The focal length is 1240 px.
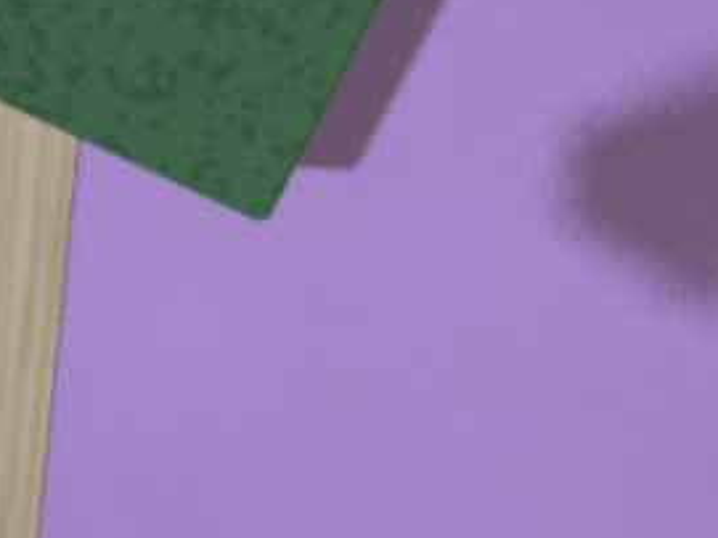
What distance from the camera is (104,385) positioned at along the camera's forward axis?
0.293 meters

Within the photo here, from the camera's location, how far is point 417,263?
276 mm

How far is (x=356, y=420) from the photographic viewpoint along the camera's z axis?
29.4 centimetres

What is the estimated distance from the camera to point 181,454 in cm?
30.0
